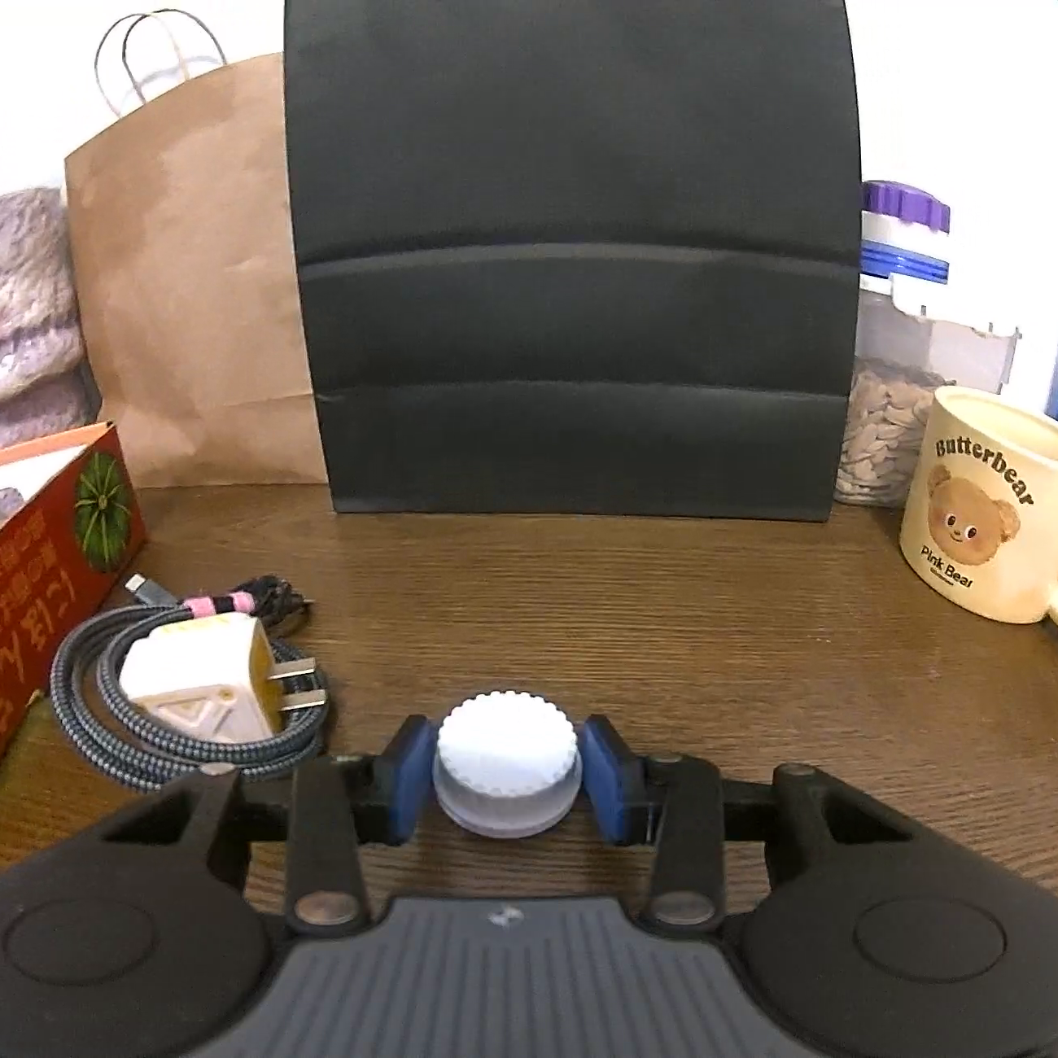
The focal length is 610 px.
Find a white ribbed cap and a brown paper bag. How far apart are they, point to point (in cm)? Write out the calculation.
White ribbed cap: pixel (507, 754), depth: about 13.1 cm
Brown paper bag: pixel (181, 286), depth: about 28.9 cm
Difference across the image: about 29.1 cm
Depth difference = 28.9 - 13.1 = 15.8 cm
Straight-line distance = sqrt(difference across the image^2 + depth difference^2) = sqrt(29.1^2 + 15.8^2) = 33.1 cm
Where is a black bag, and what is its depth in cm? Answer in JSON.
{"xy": [572, 326], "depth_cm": 24.5}
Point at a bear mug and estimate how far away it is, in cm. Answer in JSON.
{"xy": [1003, 513], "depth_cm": 18.2}
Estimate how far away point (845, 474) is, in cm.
27.9
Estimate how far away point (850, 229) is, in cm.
19.9
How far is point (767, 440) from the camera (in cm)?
25.9
